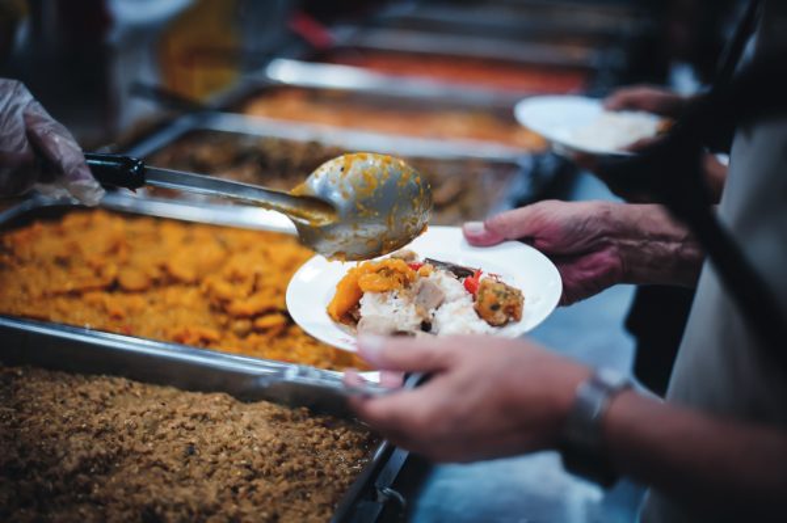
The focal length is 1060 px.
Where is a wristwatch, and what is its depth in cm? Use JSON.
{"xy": [590, 427], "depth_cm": 68.1}
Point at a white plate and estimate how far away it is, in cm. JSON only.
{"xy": [437, 248], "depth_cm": 93.0}
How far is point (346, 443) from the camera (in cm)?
85.8
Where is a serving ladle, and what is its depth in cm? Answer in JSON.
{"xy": [316, 205], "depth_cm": 85.5}
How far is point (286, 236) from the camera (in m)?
1.143
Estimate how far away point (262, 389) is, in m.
0.891
